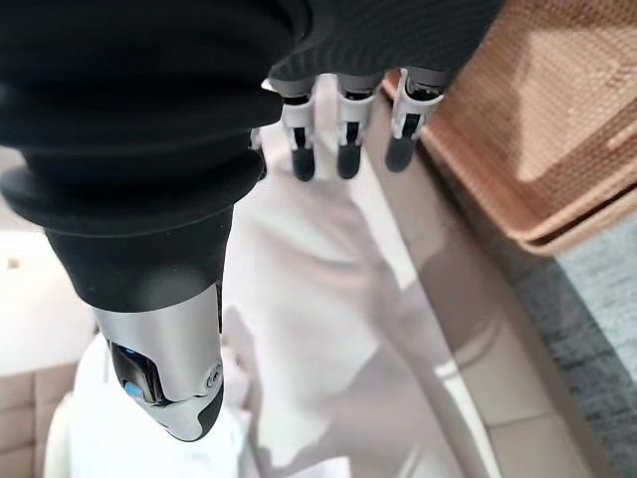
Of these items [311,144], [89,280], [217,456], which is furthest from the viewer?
[217,456]

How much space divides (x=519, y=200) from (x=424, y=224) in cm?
11.9

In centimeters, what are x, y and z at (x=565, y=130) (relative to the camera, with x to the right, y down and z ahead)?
(30.8, -14.2, 37.2)

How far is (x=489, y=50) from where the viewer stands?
0.44m

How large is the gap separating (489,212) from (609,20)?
24.0 cm

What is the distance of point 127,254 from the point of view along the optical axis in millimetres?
58

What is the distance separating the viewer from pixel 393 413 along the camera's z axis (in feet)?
1.12

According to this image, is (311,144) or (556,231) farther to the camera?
(556,231)

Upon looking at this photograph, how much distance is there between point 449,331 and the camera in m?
0.37

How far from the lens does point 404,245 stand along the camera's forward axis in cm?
42.3

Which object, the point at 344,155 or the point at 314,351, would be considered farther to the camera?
the point at 314,351

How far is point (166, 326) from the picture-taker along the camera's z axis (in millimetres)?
72

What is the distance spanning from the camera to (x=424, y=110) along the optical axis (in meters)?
0.14

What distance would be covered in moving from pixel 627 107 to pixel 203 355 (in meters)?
0.48

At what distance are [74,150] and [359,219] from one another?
16.79 inches

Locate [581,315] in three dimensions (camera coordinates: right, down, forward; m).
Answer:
(0.392, 0.089, 0.445)

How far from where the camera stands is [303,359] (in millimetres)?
348

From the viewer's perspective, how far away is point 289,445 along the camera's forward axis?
316mm

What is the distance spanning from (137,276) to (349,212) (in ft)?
1.37

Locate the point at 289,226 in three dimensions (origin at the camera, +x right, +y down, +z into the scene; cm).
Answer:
(-2.0, -3.5, 42.3)

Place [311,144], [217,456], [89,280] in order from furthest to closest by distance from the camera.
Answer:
[217,456], [311,144], [89,280]

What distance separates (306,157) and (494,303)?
1.177 ft
